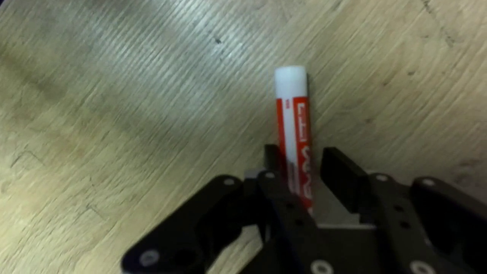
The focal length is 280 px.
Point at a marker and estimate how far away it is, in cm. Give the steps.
Location: (292, 114)
Edges: (279, 140), (309, 138)
Span in pixels = √((309 − 279)² + (140 − 138)²) = 30 px
Physical span ≈ 1.7 cm
Depth = focal length × physical span / span in pixels = 280 × 1.7 / 30 = 15.9 cm
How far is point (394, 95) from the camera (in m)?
0.162
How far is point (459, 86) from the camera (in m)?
0.158
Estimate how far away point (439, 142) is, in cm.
16.2
